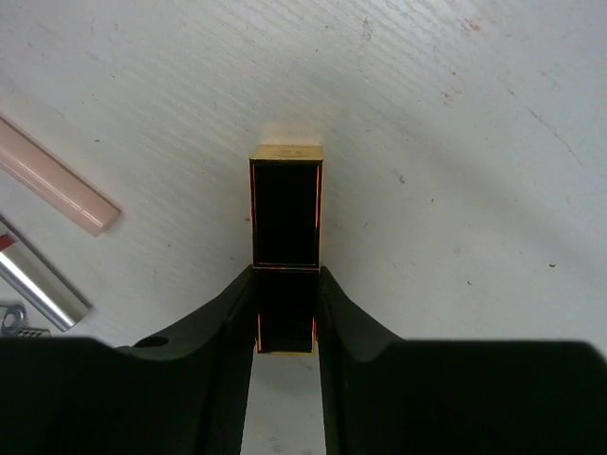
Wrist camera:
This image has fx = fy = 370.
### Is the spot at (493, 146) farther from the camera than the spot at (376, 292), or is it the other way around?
The spot at (376, 292)

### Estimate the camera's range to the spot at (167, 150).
0.133 m

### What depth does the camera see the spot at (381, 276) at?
0.150 m

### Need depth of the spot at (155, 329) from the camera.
0.164 m

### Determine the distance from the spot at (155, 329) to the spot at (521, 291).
0.157 m

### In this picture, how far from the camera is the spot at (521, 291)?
0.151 m

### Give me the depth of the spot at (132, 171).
0.136 m

